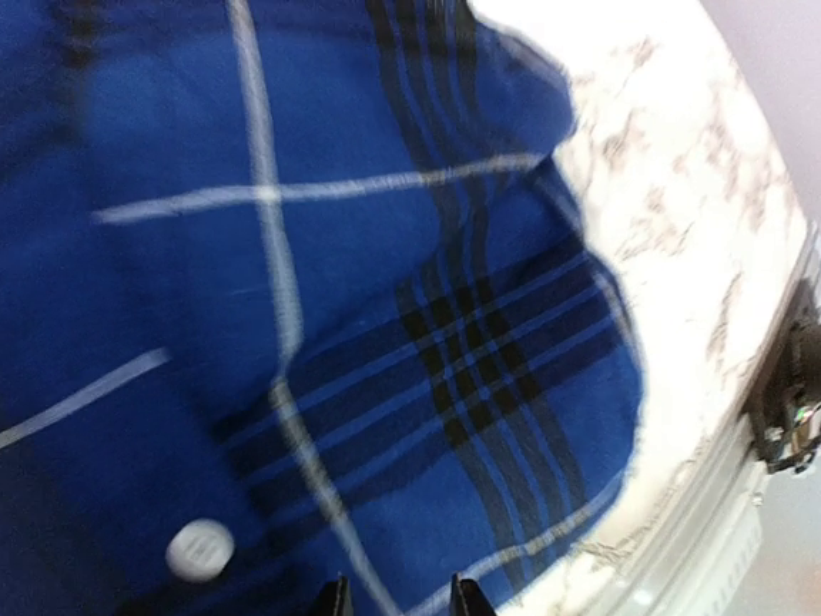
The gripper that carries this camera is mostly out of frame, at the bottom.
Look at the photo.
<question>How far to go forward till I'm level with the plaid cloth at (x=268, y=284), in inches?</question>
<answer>0.9in</answer>
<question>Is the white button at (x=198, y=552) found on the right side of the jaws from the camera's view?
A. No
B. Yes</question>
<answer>A</answer>
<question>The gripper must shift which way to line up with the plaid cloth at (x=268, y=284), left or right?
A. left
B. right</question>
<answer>A</answer>
